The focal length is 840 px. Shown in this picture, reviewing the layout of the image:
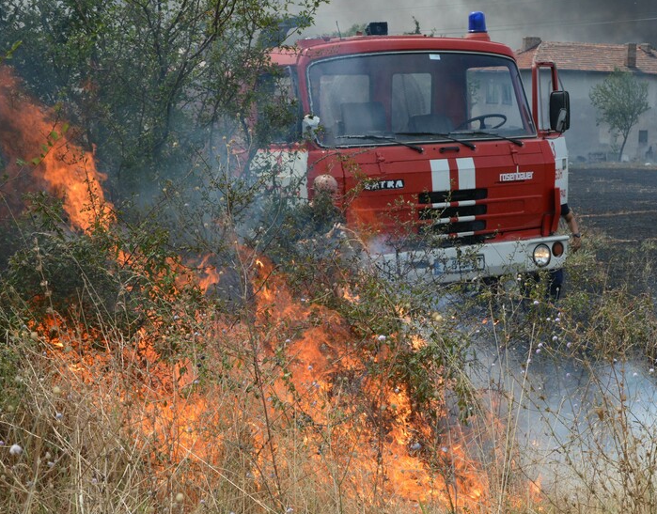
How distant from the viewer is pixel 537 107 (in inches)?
299

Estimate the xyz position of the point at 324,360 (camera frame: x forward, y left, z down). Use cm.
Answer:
(497, 2, 61)

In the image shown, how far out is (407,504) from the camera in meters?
3.65

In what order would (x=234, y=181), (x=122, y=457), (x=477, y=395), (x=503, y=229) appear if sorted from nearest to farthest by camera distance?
(x=122, y=457), (x=477, y=395), (x=234, y=181), (x=503, y=229)

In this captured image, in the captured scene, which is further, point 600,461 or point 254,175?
point 254,175

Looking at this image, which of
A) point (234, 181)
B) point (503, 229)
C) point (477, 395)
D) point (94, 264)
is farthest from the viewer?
point (503, 229)

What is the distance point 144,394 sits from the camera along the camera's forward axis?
180 inches

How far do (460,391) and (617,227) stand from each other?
41.8 feet

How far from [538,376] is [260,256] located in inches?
81.2

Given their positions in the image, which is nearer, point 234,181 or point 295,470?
point 295,470

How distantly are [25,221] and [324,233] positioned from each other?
6.70ft

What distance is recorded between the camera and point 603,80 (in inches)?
2027

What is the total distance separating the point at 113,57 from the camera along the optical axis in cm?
660

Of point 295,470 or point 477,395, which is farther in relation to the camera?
point 477,395

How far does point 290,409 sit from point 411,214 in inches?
107

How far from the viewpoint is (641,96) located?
48149 millimetres

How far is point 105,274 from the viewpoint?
500 centimetres

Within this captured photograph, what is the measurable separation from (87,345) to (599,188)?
25.2 meters

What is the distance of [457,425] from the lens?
481 cm

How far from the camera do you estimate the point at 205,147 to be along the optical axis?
22.5 ft

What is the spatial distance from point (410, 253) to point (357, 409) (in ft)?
6.93

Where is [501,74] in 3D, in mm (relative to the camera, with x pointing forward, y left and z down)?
(7627, -1564, -1648)

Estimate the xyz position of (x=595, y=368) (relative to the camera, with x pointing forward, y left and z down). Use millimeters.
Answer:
(5509, -1744, 731)
